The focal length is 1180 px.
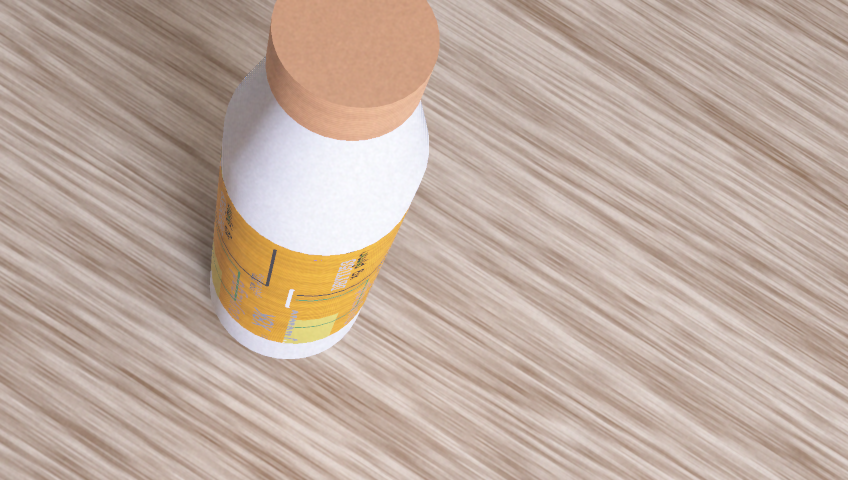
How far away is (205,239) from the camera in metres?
0.331

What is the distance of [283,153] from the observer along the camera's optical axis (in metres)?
0.224

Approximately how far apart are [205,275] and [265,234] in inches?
3.35

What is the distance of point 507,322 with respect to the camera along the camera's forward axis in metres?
0.340

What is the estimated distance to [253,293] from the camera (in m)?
0.282

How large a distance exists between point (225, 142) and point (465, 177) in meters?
0.126

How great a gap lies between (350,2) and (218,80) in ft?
0.486

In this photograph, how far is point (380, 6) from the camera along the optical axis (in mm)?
211

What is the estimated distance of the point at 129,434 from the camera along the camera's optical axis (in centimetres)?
30.8

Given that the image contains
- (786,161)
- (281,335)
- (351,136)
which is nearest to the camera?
(351,136)

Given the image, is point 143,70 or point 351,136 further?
point 143,70

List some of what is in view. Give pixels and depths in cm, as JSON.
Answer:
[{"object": "bottle", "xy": [319, 169], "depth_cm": 22.4}]

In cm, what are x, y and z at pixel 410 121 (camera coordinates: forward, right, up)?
(22.6, -0.3, 2.3)

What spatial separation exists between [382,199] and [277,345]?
0.090m

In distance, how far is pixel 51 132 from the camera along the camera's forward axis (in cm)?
33.4

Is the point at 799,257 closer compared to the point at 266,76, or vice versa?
the point at 266,76

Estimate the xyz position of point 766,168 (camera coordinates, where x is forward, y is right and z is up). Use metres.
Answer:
(0.377, 0.109, 0.023)

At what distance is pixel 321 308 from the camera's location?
0.933 ft
